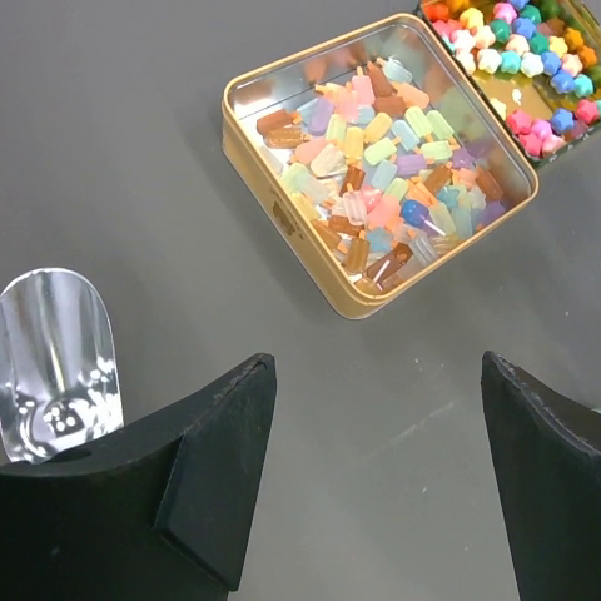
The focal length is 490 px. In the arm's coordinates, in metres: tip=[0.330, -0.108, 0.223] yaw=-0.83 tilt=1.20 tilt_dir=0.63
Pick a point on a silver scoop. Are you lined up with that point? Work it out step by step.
Silver scoop: at (50, 341)
Spot straight below the gripper: (298, 418)
Offset right in the picture: about -0.143 m
Offset up in the picture: about 0.032 m
Picture right, in the arm's axes = (cos(yaw), sin(yaw)) = (cos(-0.83), sin(-0.83)) = (0.675, -0.738)
Picture up, in the arm's axes = (-sin(yaw), cos(yaw)) = (0.738, 0.675)
Move = offset right * picture right + offset up * picture up = -0.143 * (0.675, -0.738) + 0.032 * (0.738, 0.675) = (-0.073, 0.127) m
New position = tip + move = (0.330, -0.108) + (-0.073, 0.127) = (0.257, 0.019) m
Length of the move = sqrt((-0.073)^2 + 0.127^2) = 0.146 m
Lined up (within 0.02 m)? 0.146 >= 0.02, so no
